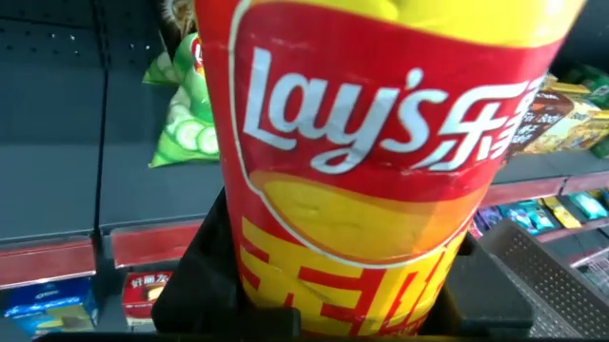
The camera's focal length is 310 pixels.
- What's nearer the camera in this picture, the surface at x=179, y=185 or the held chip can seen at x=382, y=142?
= held chip can seen at x=382, y=142
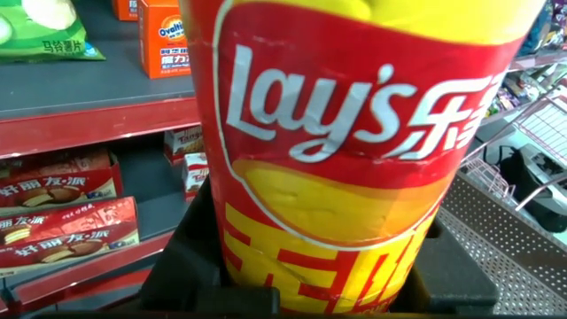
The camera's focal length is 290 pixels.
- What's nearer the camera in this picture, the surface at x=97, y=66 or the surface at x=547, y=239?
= surface at x=97, y=66
